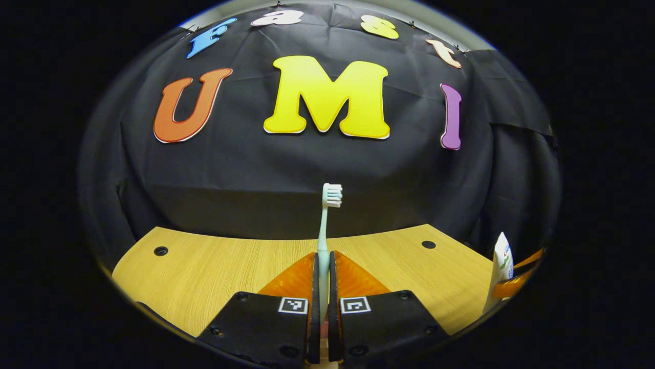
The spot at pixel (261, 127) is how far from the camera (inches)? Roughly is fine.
15 inches

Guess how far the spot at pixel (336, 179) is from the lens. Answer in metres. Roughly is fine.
0.45 metres

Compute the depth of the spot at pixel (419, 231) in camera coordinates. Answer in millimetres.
545 millimetres

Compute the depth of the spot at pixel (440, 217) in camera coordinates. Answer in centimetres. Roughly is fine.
59 centimetres

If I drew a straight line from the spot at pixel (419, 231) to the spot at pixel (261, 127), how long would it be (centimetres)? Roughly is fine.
68 centimetres

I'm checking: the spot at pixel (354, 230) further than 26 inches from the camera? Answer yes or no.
no

